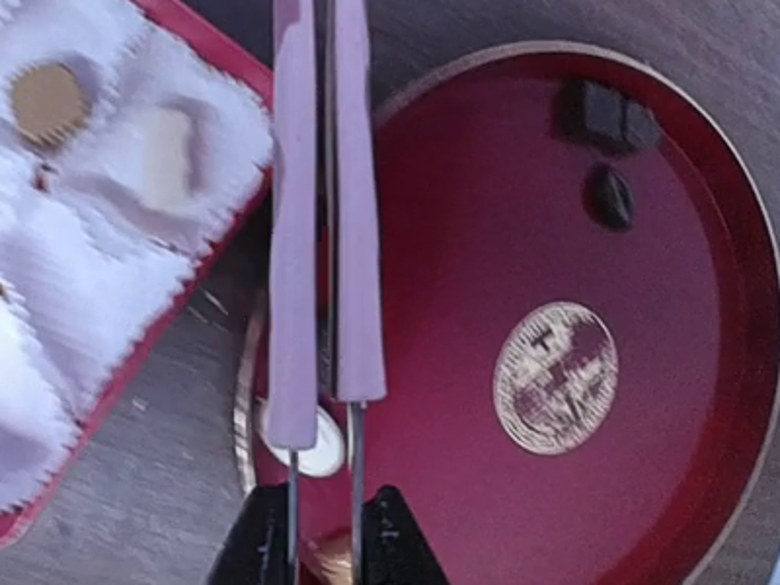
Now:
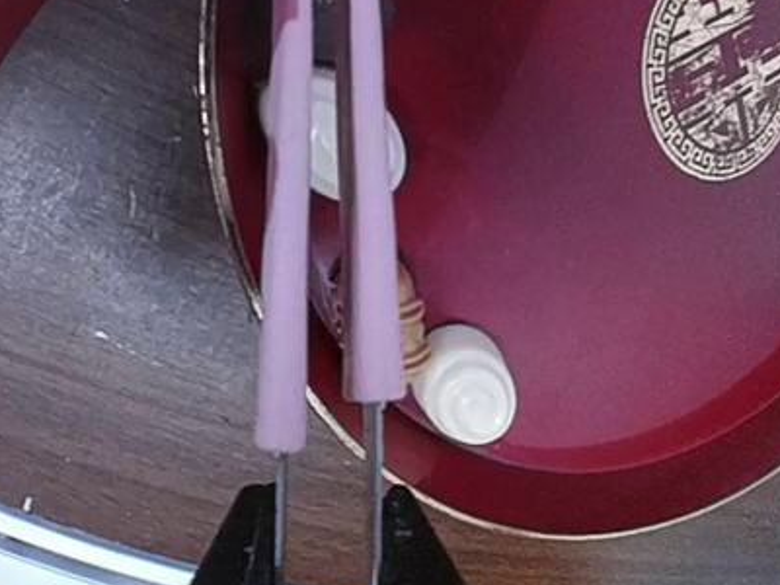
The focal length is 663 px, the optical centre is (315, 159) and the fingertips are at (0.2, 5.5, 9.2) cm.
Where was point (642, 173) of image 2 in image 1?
[499, 456]
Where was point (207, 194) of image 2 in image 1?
[201, 511]
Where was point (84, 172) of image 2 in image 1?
[122, 505]
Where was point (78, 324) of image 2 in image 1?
out of view
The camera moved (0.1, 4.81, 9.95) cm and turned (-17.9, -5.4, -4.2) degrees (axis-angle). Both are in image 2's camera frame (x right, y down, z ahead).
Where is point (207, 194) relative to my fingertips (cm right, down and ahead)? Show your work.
Same point in image 1: (201, 511)
Lens distortion: too large to triangulate
Depth by eye ≈ 15.9 cm
Right of the camera = (x - centre x) · depth / focal length = (207 - 315) · 15.9 / 663 = -2.6 cm
Down from the camera = (y - centre y) · depth / focal length = (194 - 159) · 15.9 / 663 = 0.8 cm
Offset = (right, down, depth) - fingertips = (-2.6, 0.8, 15.9) - (0.2, 5.5, 9.2) = (-2.8, -4.7, 6.7) cm
Between the fingers? no
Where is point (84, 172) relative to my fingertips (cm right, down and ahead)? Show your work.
Same point in image 1: (122, 505)
Lens distortion: too large to triangulate
Depth by eye ≈ 15.3 cm
Right of the camera ≈ -5.6 cm
Down from the camera ≈ 0.3 cm
Offset = (right, down, depth) - fingertips = (-5.6, 0.3, 15.3) - (0.2, 5.5, 9.2) = (-5.8, -5.2, 6.1) cm
Between the fingers? no
